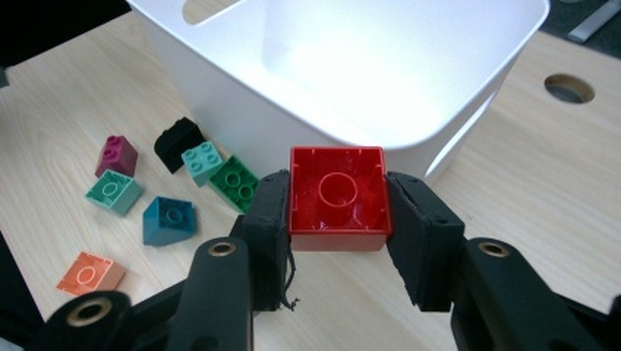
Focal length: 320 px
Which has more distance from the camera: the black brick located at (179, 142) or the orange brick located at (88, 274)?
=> The black brick.
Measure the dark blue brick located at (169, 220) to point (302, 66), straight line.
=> 0.233 m.
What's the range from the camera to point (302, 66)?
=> 0.382 m.
